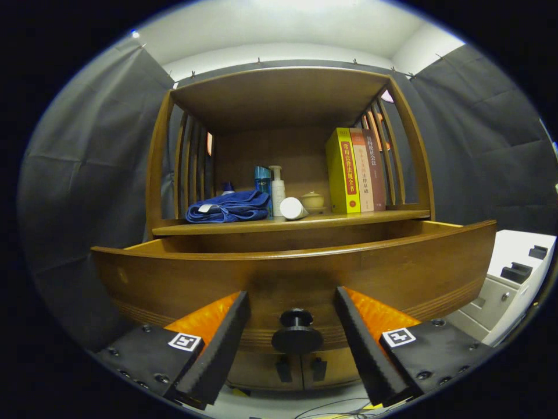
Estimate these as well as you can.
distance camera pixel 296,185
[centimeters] Approximately 66.1 centimeters.
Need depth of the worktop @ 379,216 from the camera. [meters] Estimated at 0.291 meters.
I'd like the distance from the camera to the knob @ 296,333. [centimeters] Somewhere near 10.0 centimeters.
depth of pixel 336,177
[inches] Roughly 22.1 inches from the viewpoint.
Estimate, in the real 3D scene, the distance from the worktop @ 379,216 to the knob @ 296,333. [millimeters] Somewhere around 262 millimeters.
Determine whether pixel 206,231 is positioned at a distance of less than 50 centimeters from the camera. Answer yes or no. Yes.
